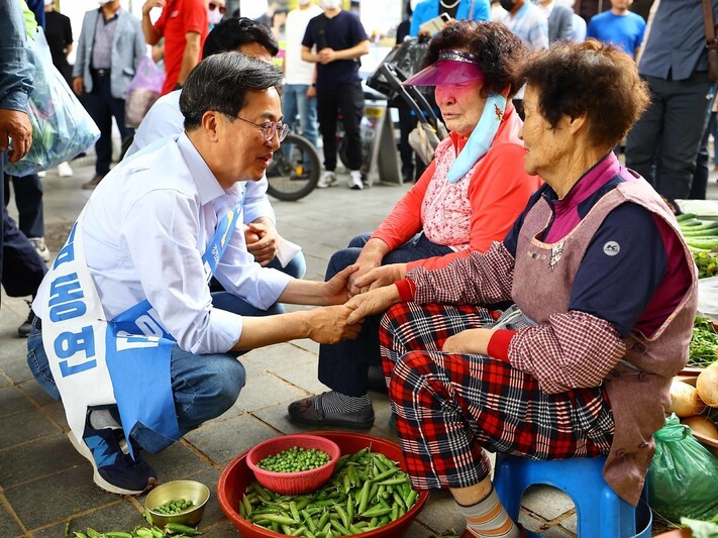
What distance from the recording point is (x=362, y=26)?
8.64 meters

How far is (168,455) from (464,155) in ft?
5.42

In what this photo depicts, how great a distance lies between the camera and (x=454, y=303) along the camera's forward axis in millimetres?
2666

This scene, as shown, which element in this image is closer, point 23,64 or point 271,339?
point 271,339

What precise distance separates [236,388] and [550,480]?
111 cm

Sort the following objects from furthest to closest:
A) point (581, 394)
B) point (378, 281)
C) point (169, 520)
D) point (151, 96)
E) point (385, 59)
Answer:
point (151, 96)
point (385, 59)
point (378, 281)
point (169, 520)
point (581, 394)

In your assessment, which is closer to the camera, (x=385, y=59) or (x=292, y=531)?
(x=292, y=531)

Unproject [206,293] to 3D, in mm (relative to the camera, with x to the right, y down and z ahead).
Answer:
(-512, 81, 2535)

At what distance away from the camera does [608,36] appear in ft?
27.6

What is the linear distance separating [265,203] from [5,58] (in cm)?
131

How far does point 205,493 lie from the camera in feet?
8.37

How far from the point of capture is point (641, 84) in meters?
2.09

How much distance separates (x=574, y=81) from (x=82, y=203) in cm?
724

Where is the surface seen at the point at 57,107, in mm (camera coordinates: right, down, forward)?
(-1474, -789, 3695)

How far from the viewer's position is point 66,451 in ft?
9.89

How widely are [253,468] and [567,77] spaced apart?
159cm

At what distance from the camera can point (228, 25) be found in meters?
3.53

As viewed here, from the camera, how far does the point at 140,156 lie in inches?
104

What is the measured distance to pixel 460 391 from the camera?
2064 millimetres

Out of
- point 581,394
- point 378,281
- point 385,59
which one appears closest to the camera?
point 581,394

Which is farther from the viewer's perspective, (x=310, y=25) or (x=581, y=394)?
(x=310, y=25)

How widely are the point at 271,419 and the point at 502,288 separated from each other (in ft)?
4.15

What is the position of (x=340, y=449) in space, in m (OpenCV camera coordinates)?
(-0.07, 0.67, 2.82)
